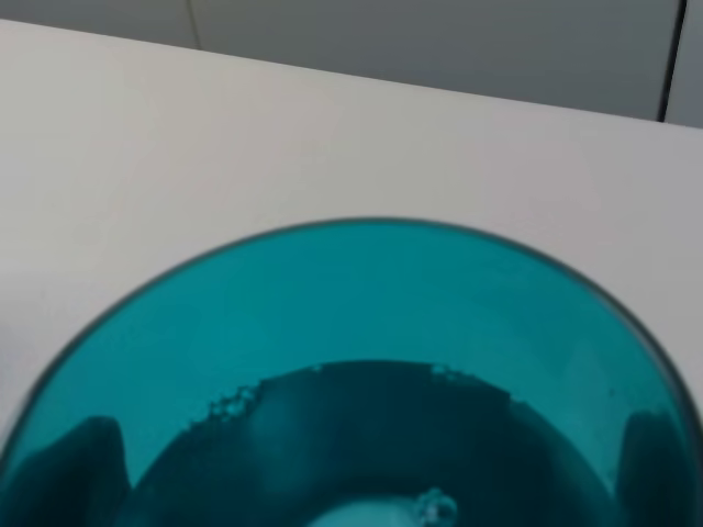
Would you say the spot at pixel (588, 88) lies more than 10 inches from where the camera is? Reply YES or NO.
YES
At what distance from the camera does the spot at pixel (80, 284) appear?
0.257 metres
